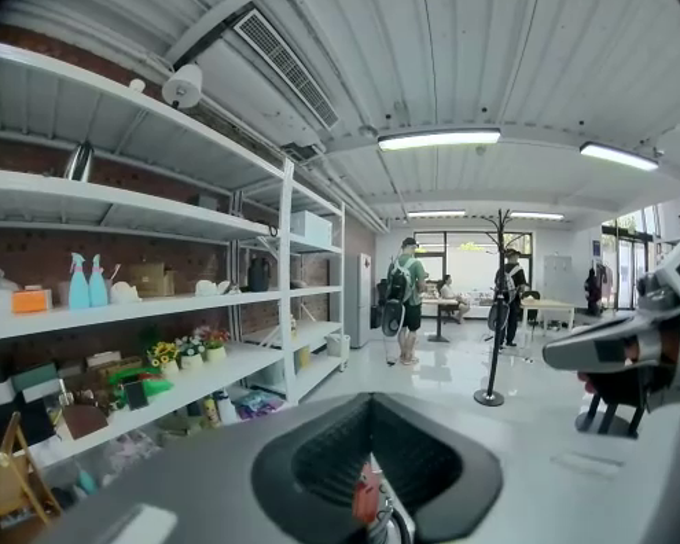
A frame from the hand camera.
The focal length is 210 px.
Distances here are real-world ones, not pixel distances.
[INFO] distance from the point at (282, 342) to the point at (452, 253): 5266 millimetres
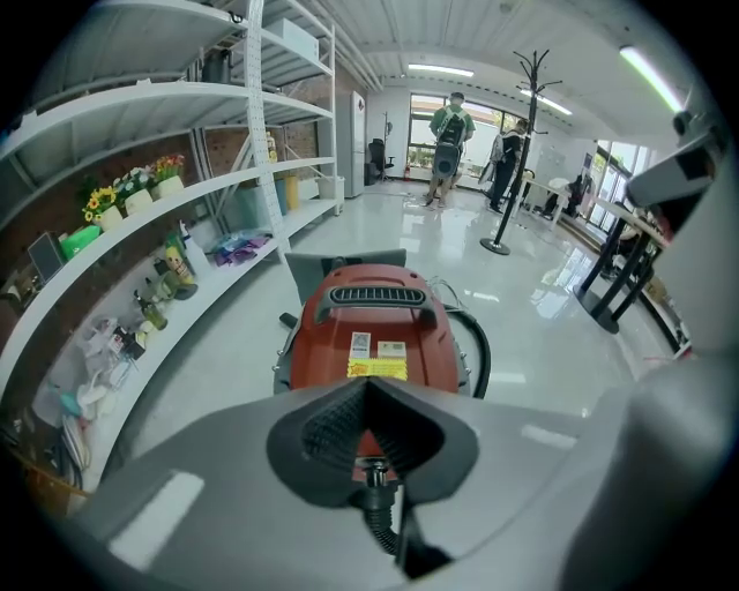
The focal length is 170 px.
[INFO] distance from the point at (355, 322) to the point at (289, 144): 2368 millimetres
